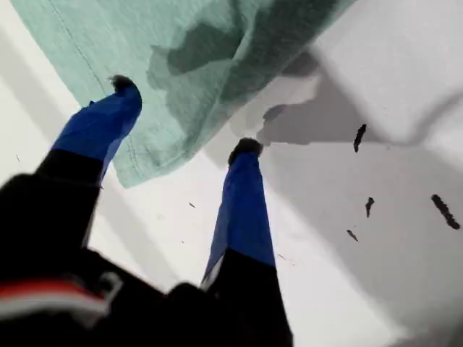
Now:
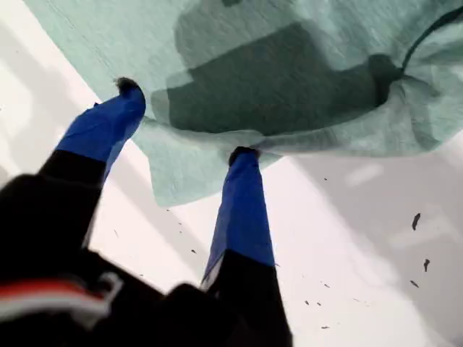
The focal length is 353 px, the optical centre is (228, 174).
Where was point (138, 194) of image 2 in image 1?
[46, 110]
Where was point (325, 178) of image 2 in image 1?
hidden
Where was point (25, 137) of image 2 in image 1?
out of view
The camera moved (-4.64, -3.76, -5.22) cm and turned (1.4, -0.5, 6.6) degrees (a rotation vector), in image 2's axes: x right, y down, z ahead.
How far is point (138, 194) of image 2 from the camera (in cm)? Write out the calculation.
Match in image 1: (46, 110)
Lens distortion: small
Corrected for the turn = (46, 110) rotated by (-1.4, 0.5, -6.6) degrees = (45, 140)
Disparity in x = 45 − 138 = -93 px
Pixels from centre = 45 − 228 = -183 px
Depth = (focal length × move right − pixels from centre × move ahead) / disparity = (353 × (-4.64) − (-183) × (-5.22)) / (-93) = (-1637.92 − 955.26) / (-93) = -2593.18 / (-93) = 27.9 cm
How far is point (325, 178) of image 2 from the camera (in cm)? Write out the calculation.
Match in image 1: hidden, so can't triangulate
Estimated depth ≈ 20.2 cm
